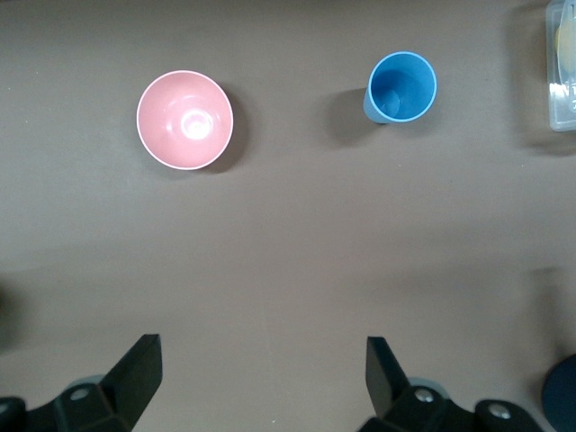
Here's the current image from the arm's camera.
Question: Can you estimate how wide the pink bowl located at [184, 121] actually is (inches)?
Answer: 5.3 inches

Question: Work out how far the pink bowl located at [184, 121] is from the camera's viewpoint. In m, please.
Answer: 0.523 metres

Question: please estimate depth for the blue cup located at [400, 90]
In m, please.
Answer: 0.501 metres

